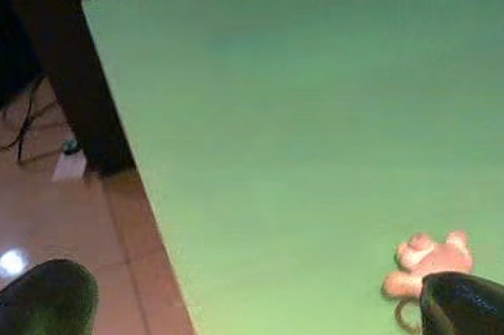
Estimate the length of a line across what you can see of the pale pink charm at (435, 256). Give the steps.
Actual size ~ 4.8 cm
Opposite edges: (384, 282), (466, 242)
Size in the image = sqrt((466 - 384)**2 + (282 - 242)**2) = 91 px
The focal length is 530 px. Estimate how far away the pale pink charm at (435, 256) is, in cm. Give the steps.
Distance from the camera = focal length * actual size / size in the image = 530 * 4.8 / 91 = 28.0 cm
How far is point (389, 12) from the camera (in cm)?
46.9
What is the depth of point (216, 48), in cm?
47.1
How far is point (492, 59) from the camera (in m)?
0.402
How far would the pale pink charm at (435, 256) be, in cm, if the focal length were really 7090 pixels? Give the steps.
Distance from the camera = focal length * actual size / size in the image = 7090 * 4.8 / 91 = 374.0 cm
